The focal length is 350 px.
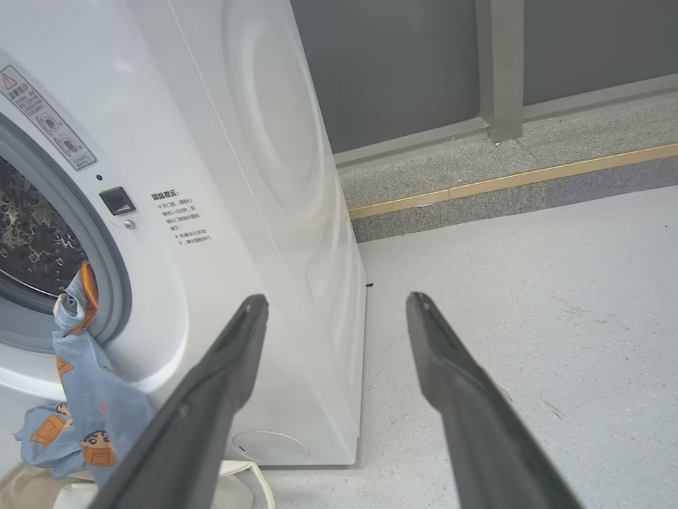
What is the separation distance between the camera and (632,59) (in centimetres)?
94.1

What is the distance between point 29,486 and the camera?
0.44 meters

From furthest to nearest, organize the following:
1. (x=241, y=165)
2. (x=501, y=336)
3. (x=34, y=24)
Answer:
1. (x=501, y=336)
2. (x=241, y=165)
3. (x=34, y=24)

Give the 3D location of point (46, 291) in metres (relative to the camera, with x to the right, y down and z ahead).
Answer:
(-0.399, 0.051, 0.463)

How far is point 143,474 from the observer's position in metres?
0.06

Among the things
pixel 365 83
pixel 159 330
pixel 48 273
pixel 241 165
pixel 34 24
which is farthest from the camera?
pixel 365 83

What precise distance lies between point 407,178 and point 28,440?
94.5 centimetres

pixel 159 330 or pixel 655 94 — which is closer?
pixel 159 330

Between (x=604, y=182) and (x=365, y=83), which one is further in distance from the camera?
(x=365, y=83)

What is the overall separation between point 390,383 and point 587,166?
0.70 metres

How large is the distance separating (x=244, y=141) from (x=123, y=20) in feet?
0.41

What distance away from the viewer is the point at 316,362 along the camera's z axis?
1.306 feet

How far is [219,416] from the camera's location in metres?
0.07

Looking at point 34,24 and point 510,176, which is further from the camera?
point 510,176

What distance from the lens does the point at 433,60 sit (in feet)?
3.21

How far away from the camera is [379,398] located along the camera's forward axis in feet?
1.95

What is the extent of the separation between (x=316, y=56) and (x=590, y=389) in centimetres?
100.1

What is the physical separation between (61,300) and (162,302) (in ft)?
0.43

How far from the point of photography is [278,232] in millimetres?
349

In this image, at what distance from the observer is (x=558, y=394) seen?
1.705ft

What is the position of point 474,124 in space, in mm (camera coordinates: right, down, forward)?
(412, -394, 1056)

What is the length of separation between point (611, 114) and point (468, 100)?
0.41 meters

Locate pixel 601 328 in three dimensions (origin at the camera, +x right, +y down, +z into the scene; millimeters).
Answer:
(447, 126, 588)
